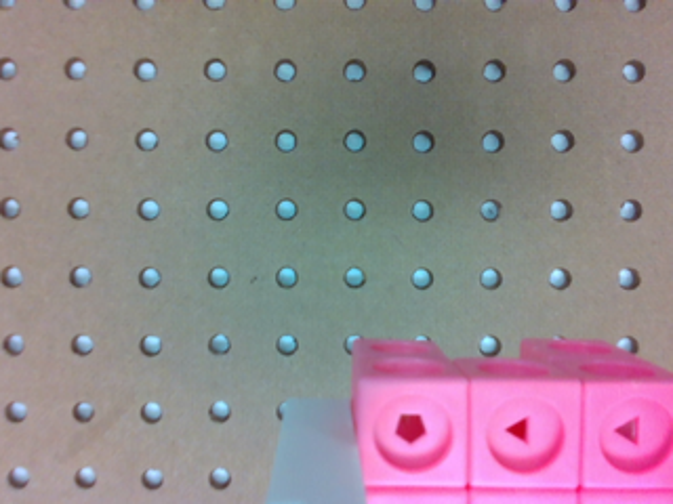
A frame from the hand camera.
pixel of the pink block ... 516,427
